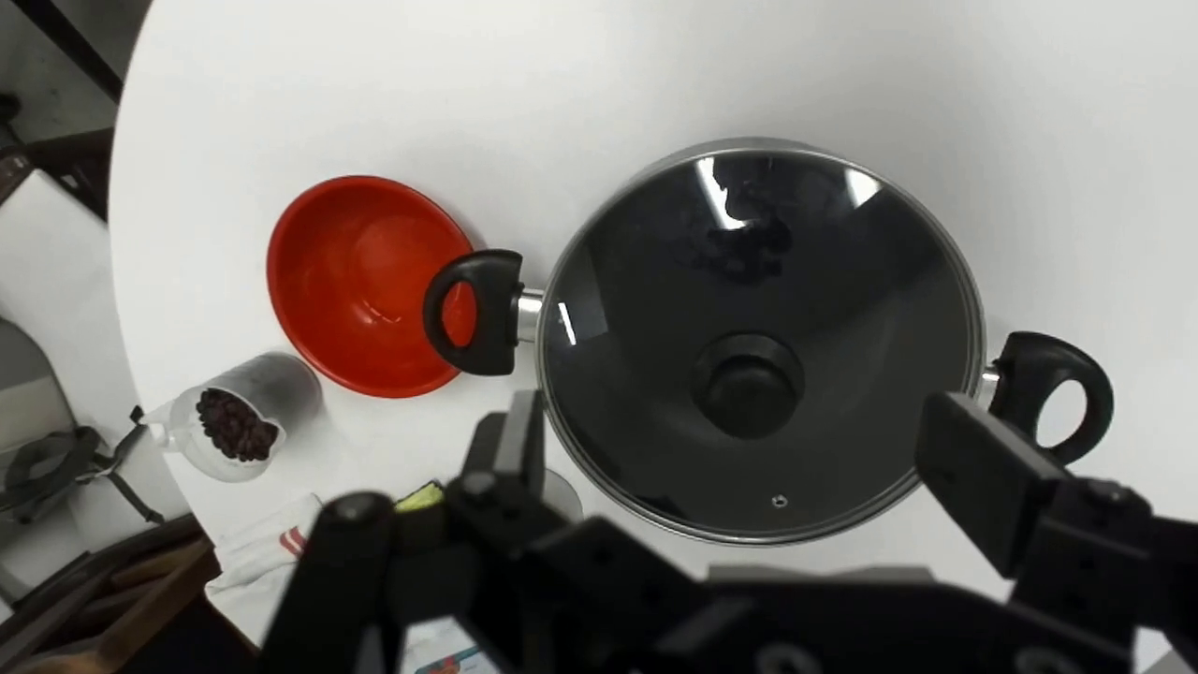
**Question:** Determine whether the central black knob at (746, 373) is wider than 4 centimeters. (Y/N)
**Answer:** Y.

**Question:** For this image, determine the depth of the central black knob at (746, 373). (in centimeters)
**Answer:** 35.3

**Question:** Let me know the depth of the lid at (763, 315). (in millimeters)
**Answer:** 374

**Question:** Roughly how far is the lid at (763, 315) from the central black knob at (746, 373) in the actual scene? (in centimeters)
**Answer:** 4.0

